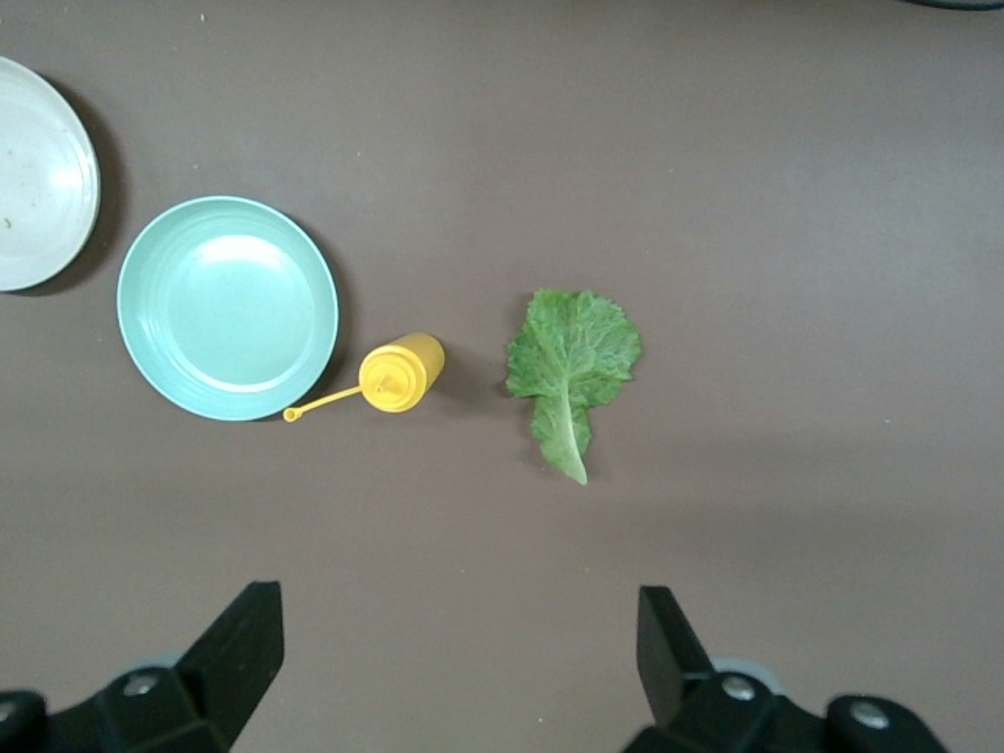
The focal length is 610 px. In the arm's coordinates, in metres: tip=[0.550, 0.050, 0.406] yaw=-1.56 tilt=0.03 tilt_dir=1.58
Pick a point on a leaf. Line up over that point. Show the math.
Leaf: at (576, 349)
Going straight down, the gripper lands at: (502, 392)
Gap right in the picture ≈ 0.066 m
Gap up in the picture ≈ 0.042 m
Picture right, in the arm's axes = (cos(yaw), sin(yaw)) = (cos(-1.56), sin(-1.56)) = (0.011, -1.000)
Picture up, in the arm's axes = (-sin(yaw), cos(yaw)) = (1.000, 0.011)
Move = gap right × picture right + gap up × picture up = 0.066 × (0.011, -1.000) + 0.042 × (1.000, 0.011) = (0.043, -0.066) m
New position = tip + move = (0.550, 0.050) + (0.043, -0.066) = (0.593, -0.016) m
Distance to move = √(0.043² + (-0.066)²) = 0.079 m
Lined up already (within 0.02 m)? 0.079 ≥ 0.02, so no
